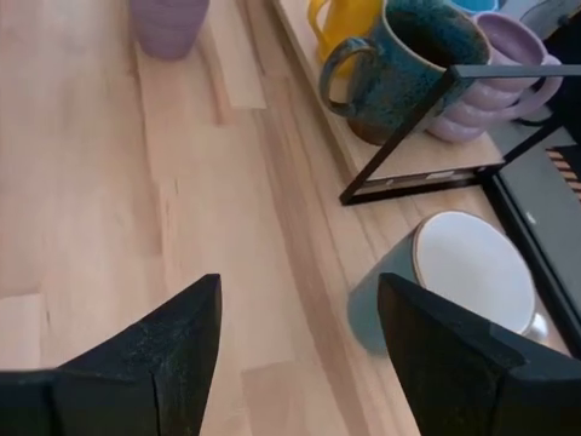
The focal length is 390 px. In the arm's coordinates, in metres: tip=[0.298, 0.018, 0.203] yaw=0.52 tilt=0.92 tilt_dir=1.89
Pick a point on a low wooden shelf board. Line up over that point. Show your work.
Low wooden shelf board: at (424, 156)
Going straight down, the gripper lands at: (208, 390)
Offset right in the picture ≈ 0.204 m
Offset up in the picture ≈ 0.227 m
Picture right, in the arm's axes = (cos(yaw), sin(yaw)) = (cos(0.52), sin(0.52)) = (0.868, 0.497)
Picture up, in the arm's axes = (-sin(yaw), cos(yaw)) = (-0.497, 0.868)
Move = offset right * picture right + offset up * picture up = 0.204 * (0.868, 0.497) + 0.227 * (-0.497, 0.868) = (0.064, 0.298) m
Goal = tip + move = (0.298, 0.018) + (0.064, 0.298) = (0.362, 0.316) m
Distance to move = sqrt(0.064^2 + 0.298^2) = 0.305 m
Lined up before the move (within 0.02 m)? 0.305 >= 0.02, so no
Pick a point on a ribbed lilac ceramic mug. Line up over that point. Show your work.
Ribbed lilac ceramic mug: at (489, 104)
Going straight down, the gripper lands at: (208, 390)
Offset right in the picture ≈ 0.239 m
Offset up in the picture ≈ 0.248 m
Picture right, in the arm's axes = (cos(yaw), sin(yaw)) = (cos(0.52), sin(0.52)) = (0.868, 0.497)
Picture up, in the arm's axes = (-sin(yaw), cos(yaw)) = (-0.497, 0.868)
Move = offset right * picture right + offset up * picture up = 0.239 * (0.868, 0.497) + 0.248 * (-0.497, 0.868) = (0.084, 0.334) m
Goal = tip + move = (0.298, 0.018) + (0.084, 0.334) = (0.382, 0.352) m
Distance to move = sqrt(0.084^2 + 0.334^2) = 0.344 m
Lined up before the move (within 0.02 m)? 0.344 >= 0.02, so no
